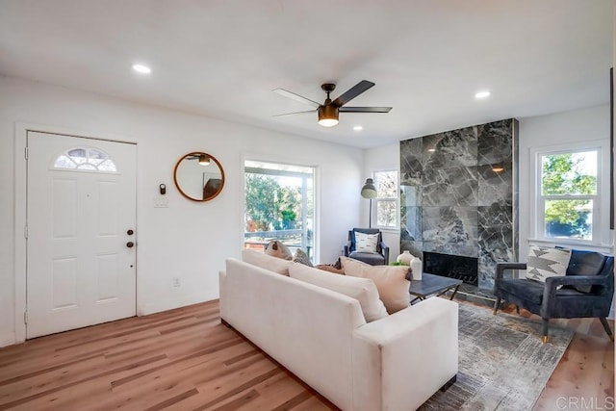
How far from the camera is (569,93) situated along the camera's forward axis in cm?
307

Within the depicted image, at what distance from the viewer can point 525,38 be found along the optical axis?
2.04 metres

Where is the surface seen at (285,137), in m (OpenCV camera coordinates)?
(-0.38, -1.15, 4.71)

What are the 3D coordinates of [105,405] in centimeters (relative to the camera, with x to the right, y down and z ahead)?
(-135, 134, 187)

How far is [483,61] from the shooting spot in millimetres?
2371

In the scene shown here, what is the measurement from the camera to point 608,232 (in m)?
3.38

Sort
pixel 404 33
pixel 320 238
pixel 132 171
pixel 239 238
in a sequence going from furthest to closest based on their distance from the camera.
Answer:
pixel 320 238 → pixel 239 238 → pixel 132 171 → pixel 404 33

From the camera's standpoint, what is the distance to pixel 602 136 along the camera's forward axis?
3.41 metres

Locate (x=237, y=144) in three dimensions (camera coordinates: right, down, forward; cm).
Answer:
(-105, -90, 416)

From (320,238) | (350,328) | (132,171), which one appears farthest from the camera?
(320,238)

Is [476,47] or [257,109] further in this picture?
[257,109]

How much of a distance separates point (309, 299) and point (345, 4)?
191 cm

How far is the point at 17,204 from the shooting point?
2.70 metres

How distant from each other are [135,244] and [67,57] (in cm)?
199

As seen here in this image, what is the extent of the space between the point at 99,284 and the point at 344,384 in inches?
115

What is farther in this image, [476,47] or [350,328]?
[476,47]

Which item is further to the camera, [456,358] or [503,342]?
[503,342]

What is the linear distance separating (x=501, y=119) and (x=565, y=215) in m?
1.52

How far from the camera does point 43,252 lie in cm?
283

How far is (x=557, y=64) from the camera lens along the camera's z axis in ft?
7.99

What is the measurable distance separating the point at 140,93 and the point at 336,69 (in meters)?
2.17

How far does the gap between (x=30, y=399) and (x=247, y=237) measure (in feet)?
9.36

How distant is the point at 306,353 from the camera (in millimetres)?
1979
